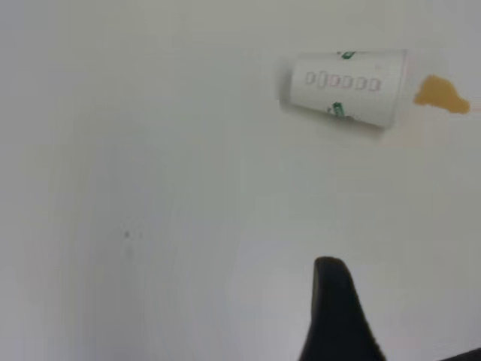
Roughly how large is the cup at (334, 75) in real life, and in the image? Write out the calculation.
True size ~ 12.0 cm
Opposite edges: (294, 67), (400, 90)
Apparent size = sqrt((400 - 294)**2 + (90 - 67)**2) = 108 px
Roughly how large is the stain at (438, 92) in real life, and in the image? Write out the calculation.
True size ~ 5.7 cm
Opposite edges: (421, 88), (465, 99)
Apparent size = sqrt((465 - 421)**2 + (99 - 88)**2) = 45 px
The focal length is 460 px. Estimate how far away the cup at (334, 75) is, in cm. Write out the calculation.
Depth = focal length * true size / apparent size = 460 * 12.0 / 108 = 51.1 cm
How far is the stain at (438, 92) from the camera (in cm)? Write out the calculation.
Depth = focal length * true size / apparent size = 460 * 5.7 / 45 = 58.3 cm
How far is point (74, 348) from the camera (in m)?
0.47
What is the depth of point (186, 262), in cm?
50.3
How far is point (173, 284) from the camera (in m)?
0.49
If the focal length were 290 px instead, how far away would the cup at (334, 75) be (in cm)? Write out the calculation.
Depth = focal length * true size / apparent size = 290 * 12.0 / 108 = 32.2 cm
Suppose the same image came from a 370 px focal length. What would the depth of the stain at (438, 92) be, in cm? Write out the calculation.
Depth = focal length * true size / apparent size = 370 * 5.7 / 45 = 46.9 cm
